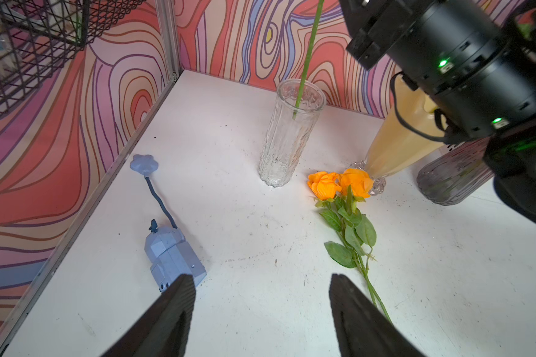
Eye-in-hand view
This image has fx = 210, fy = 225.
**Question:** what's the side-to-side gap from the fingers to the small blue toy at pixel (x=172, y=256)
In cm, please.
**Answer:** 12 left

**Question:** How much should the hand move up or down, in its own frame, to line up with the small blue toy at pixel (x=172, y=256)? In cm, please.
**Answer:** 14 down

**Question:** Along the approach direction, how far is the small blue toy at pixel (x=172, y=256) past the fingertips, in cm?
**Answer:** 14

